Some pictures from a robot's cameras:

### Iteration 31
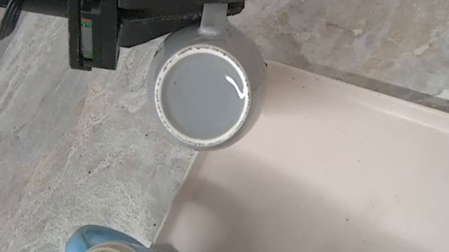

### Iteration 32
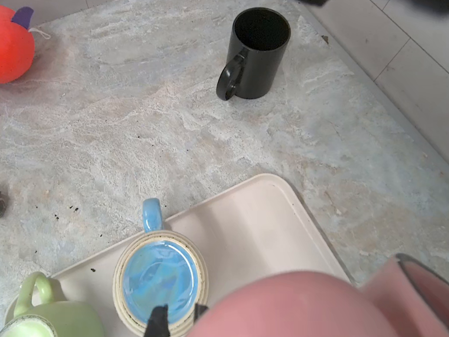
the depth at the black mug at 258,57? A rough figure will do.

Approx. 39 cm

